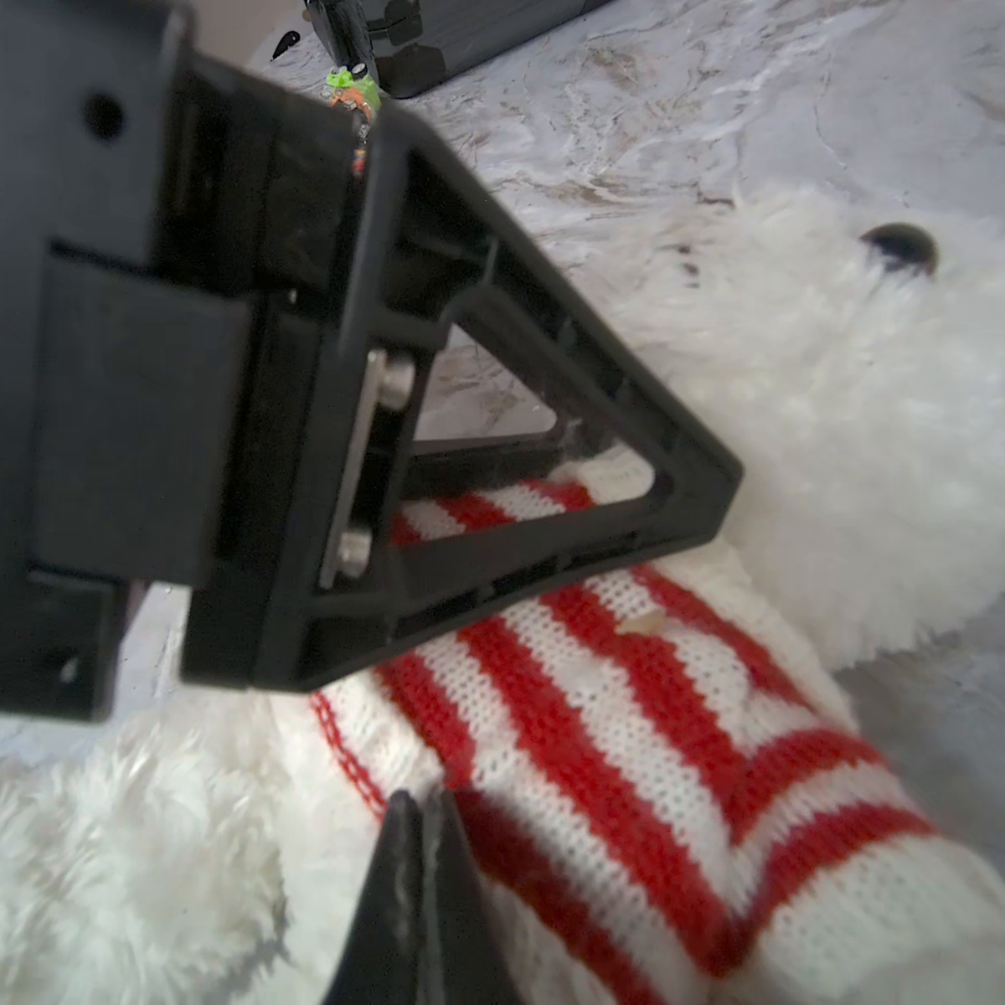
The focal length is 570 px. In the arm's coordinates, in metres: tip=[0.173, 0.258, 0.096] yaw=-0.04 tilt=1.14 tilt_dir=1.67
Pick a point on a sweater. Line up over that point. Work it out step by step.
Sweater: pixel (631, 723)
Going straight down, the gripper lands at: (498, 872)
Error right in the image ≈ 0.037 m
Error up in the image ≈ 0.008 m
Image right, in the arm's axes = (cos(yaw), sin(yaw)) = (cos(-0.04), sin(-0.04)) = (0.999, -0.040)
Image up, in the arm's axes = (-sin(yaw), cos(yaw)) = (0.040, 0.999)
Move = error right · image right + error up · image up = 0.037 · (0.999, -0.040) + 0.008 · (0.040, 0.999) = (0.037, 0.007) m
New position = tip + move = (0.173, 0.258) + (0.037, 0.007) = (0.210, 0.265) m
Length of the move = √(0.037² + 0.007²) = 0.038 m
Lined up to begin with (within 0.02 m)? 0.038 ≥ 0.02, so no
